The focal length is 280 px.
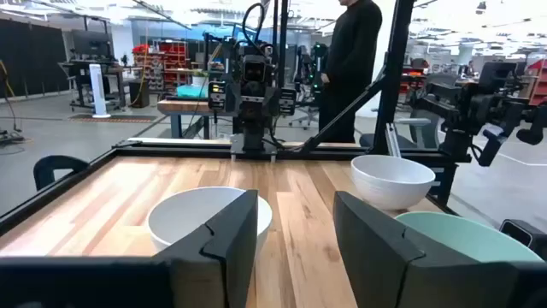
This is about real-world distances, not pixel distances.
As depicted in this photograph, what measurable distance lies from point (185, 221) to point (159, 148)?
441 millimetres

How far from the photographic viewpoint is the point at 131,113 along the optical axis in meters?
4.703

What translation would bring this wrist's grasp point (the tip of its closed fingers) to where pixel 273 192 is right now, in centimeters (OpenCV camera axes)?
(-1.5, 5.6, 46.1)

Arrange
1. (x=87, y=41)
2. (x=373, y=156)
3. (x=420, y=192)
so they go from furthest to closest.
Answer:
(x=87, y=41)
(x=373, y=156)
(x=420, y=192)

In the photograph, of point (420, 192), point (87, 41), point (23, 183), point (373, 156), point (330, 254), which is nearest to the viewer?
point (330, 254)

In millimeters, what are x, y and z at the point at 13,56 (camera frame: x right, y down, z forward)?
(-3699, -1416, 3871)

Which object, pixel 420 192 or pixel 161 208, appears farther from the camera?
pixel 420 192

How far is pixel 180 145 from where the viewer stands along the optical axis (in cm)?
79.1

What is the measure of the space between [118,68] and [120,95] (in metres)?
0.441

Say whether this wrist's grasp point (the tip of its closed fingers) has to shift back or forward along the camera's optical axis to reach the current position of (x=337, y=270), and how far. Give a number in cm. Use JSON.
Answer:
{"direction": "forward", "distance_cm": 25.3}

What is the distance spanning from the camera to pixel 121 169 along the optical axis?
0.645 metres

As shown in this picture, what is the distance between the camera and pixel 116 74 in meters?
4.556

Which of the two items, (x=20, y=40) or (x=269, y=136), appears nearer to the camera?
(x=269, y=136)

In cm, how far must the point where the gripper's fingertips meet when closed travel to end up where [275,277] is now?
27.2

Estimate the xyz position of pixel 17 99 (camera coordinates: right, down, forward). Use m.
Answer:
(-3.839, -0.845, 4.077)

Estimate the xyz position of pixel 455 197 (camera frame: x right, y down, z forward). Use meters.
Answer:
(1.601, 0.362, 2.446)

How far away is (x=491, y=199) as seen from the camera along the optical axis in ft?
8.003

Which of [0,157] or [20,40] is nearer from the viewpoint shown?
[0,157]

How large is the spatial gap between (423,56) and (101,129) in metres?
4.851

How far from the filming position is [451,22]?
393.6 cm

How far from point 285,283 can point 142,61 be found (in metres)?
4.997

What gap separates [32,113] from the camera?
14.127 feet

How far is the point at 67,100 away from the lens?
15.605 ft

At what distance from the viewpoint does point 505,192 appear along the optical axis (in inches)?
101.03

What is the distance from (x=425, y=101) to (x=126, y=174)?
954mm

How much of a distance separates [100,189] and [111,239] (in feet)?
0.626

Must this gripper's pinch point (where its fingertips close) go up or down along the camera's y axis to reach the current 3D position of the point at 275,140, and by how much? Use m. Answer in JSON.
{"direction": "up", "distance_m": 0.064}
